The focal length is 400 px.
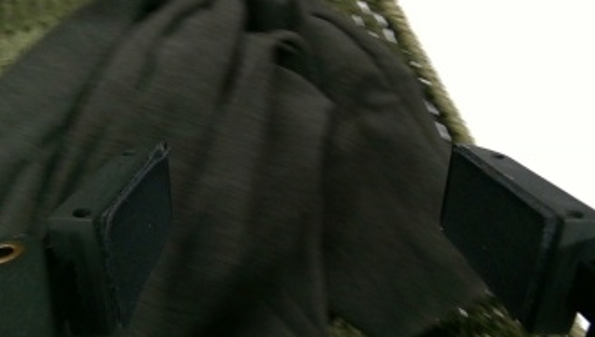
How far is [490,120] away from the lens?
300 millimetres

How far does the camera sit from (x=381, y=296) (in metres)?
0.196

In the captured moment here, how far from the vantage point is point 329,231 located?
0.209 metres

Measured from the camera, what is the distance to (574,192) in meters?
0.287

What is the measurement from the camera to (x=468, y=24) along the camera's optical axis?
32.8 cm

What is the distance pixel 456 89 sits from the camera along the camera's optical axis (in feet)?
1.007

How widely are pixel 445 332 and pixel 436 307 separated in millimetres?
42

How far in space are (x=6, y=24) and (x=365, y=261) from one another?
0.305 metres

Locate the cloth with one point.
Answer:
[278,131]

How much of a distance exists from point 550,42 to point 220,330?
0.336m

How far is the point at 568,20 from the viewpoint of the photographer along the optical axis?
1.105ft

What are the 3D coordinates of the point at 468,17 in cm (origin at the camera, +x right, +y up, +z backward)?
(14.2, 12.6, -33.1)

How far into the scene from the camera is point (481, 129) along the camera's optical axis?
0.297 m

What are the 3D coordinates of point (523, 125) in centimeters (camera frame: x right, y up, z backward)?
(17.0, 3.2, -30.1)

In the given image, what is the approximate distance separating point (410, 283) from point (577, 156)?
0.638 ft
